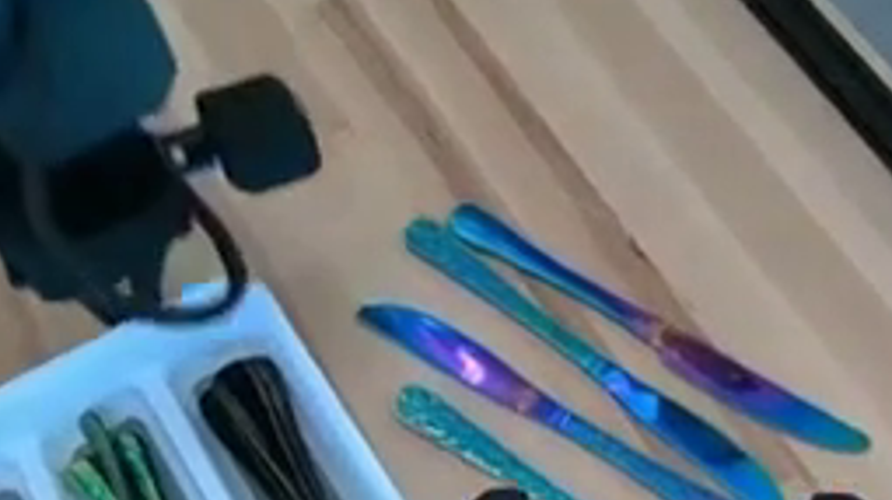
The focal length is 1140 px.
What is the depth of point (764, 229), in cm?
58.0
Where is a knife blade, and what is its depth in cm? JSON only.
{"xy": [694, 358], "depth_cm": 54.6}
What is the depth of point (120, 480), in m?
0.492
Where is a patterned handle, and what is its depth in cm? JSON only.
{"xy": [428, 243], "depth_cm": 56.1}
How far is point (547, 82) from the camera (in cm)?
60.8
